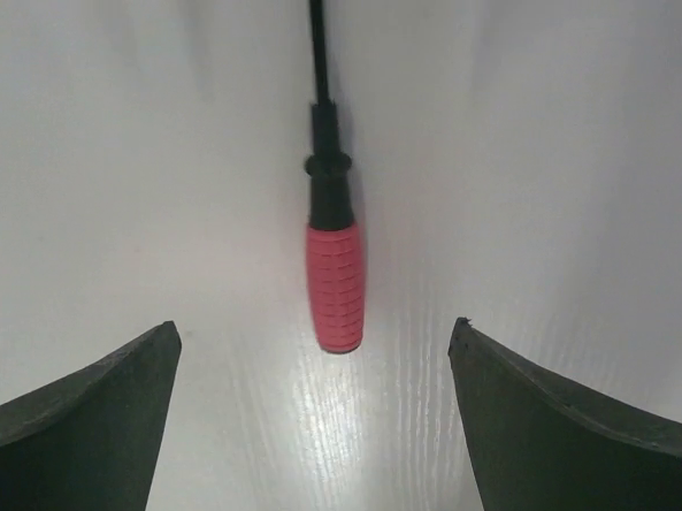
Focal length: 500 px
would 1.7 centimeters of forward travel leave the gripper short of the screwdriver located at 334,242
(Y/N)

Y

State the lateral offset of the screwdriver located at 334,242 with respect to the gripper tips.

Right 0.7 centimeters

